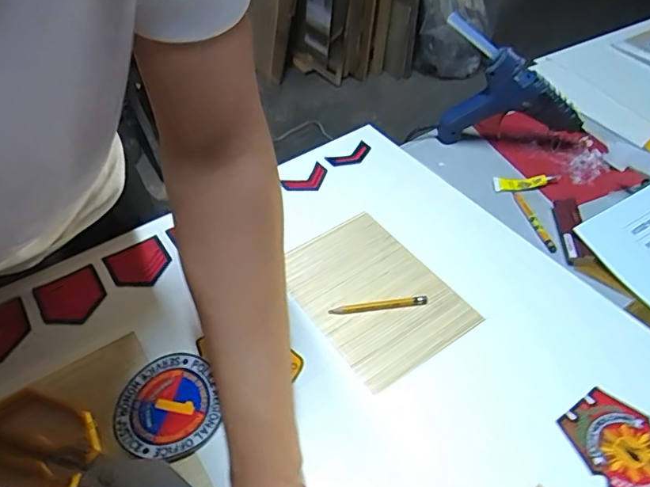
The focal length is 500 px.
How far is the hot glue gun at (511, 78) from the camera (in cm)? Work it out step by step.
Edges: (437, 126), (583, 125)
Actual size ~ 18.5 cm
Size in pixels = sqrt((583 - 437)**2 + (126 - 125)**2) = 146 px
Distance = focal length * actual size / size in pixels = 500 * 18.5 / 146 = 63.4 cm
